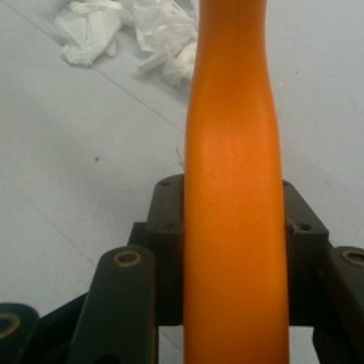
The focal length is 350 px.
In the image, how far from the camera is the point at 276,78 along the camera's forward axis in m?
0.228

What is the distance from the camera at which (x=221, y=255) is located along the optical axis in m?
0.074

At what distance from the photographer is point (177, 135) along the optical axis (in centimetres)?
21.3

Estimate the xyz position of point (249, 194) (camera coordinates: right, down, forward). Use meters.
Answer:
(0.015, 0.003, 0.078)

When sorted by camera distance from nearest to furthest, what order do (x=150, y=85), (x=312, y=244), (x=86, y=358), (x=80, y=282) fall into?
(x=86, y=358) < (x=312, y=244) < (x=80, y=282) < (x=150, y=85)

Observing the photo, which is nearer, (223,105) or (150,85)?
(223,105)

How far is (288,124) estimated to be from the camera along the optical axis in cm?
21.3

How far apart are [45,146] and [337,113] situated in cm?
18.3

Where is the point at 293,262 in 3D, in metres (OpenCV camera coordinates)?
(0.025, 0.018, 0.078)

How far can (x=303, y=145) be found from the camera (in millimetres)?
206

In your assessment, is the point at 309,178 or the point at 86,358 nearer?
the point at 86,358

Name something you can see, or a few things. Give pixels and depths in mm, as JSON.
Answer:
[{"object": "orange handle", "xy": [235, 224], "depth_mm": 76}]

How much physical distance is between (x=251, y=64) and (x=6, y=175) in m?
0.173

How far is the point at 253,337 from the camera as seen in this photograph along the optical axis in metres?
0.069

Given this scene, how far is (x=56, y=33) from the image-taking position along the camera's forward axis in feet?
0.832

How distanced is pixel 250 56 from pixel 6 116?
0.189 meters

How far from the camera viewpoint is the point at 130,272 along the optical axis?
68mm

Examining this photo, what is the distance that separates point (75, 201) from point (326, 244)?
0.154 metres
